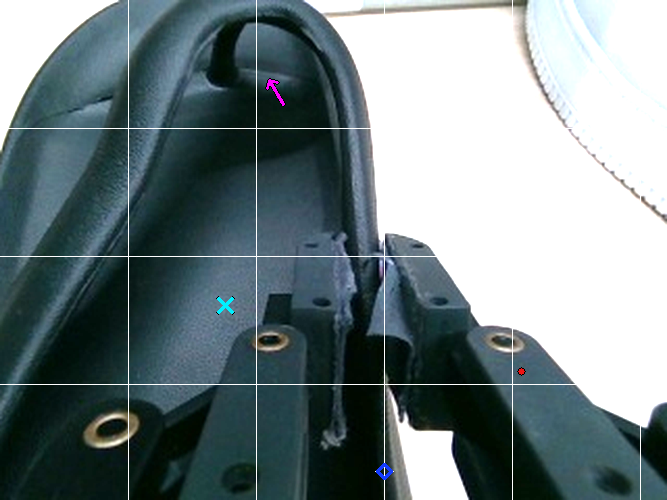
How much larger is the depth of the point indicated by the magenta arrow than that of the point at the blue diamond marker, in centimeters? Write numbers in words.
nine centimetres
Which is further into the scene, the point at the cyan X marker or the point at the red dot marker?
the point at the cyan X marker
